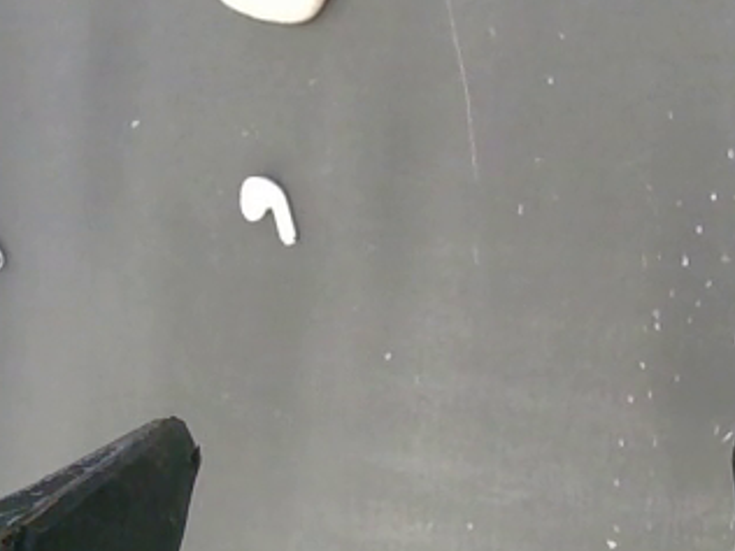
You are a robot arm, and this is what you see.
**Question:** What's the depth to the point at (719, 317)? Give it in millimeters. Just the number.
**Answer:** 294

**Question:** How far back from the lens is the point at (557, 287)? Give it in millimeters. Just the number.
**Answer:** 325

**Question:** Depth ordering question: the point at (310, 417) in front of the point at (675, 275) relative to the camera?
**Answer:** nope

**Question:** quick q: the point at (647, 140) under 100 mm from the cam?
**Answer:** nope

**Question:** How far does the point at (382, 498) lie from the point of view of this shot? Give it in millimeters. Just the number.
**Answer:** 359

